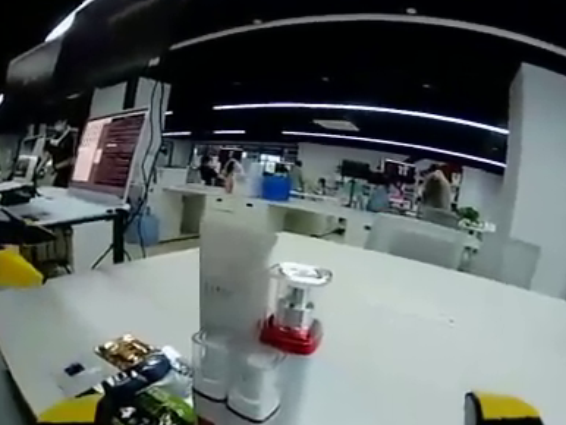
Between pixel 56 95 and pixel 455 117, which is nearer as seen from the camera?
pixel 56 95

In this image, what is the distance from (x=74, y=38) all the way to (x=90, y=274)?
0.739m

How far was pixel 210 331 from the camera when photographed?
7.79 inches

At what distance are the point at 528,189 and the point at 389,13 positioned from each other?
6.411 ft

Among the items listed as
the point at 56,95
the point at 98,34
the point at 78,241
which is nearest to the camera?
the point at 98,34

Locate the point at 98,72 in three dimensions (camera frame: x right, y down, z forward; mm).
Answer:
(-434, -355, 593)

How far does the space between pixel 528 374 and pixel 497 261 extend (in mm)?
1584

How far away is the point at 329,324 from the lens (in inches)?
18.73

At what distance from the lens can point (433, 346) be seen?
415 mm

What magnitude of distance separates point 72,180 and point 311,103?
4416 mm

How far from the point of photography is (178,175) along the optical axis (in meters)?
3.814

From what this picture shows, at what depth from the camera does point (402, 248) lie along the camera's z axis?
1316mm

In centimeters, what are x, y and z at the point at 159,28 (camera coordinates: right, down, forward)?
(-24.5, -38.0, 50.7)

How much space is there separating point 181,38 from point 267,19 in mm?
1270

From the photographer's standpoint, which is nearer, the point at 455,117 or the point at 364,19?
the point at 364,19

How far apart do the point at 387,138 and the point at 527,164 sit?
10.137 ft

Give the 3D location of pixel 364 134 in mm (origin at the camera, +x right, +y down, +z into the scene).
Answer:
(1359, -1365, 5034)

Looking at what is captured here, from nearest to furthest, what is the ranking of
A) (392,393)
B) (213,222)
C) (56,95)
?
(213,222), (392,393), (56,95)

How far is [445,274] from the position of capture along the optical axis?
35.67 inches

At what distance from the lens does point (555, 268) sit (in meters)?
1.839

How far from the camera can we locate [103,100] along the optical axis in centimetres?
398.1

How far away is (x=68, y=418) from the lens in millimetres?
64

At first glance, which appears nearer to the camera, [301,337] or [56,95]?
[301,337]
